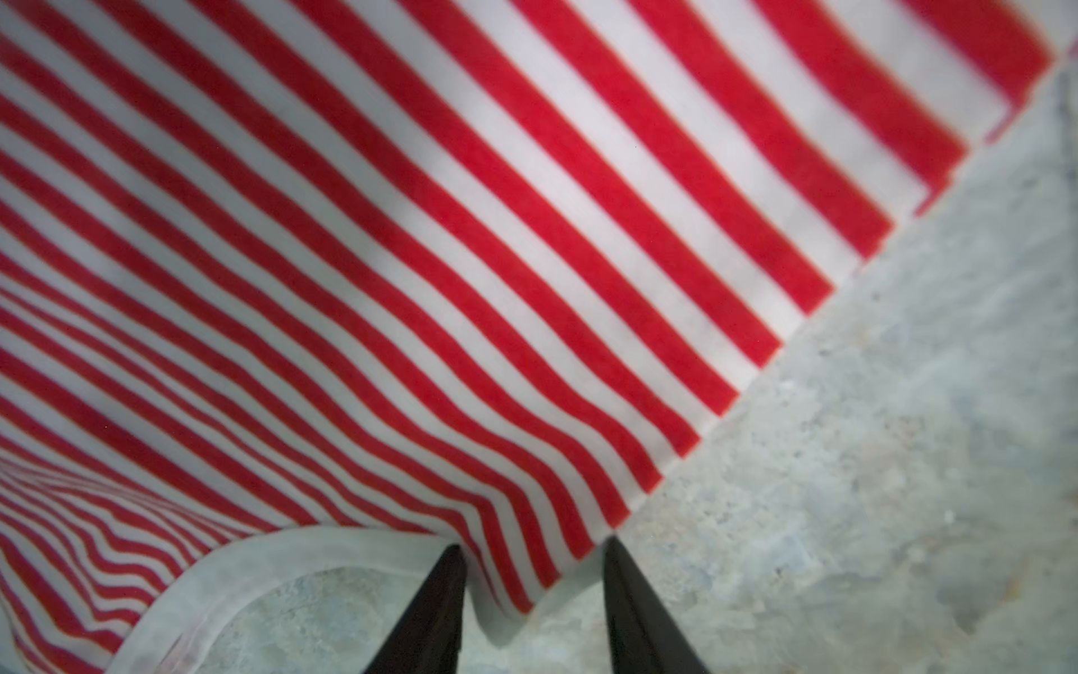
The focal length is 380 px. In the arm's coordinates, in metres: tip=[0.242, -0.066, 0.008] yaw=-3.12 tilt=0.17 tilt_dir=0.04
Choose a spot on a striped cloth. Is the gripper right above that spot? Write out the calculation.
Striped cloth: pixel (413, 256)
Where the gripper would land: (528, 564)
Error right in the picture ≈ -0.020 m
Error up in the picture ≈ 0.071 m
Picture right, in the arm's axes = (cos(yaw), sin(yaw)) = (cos(-3.12), sin(-3.12)) = (-1.000, -0.022)
Picture up, in the arm's axes = (-sin(yaw), cos(yaw)) = (0.022, -1.000)
Move = error right · picture right + error up · picture up = -0.020 · (-1.000, -0.022) + 0.071 · (0.022, -1.000) = (0.022, -0.071) m
New position = tip + move = (0.242, -0.066) + (0.022, -0.071) = (0.264, -0.137) m
Length of the move = √(0.022² + (-0.071)²) = 0.074 m
Lined up (within 0.02 m)? 0.074 ≥ 0.02, so no
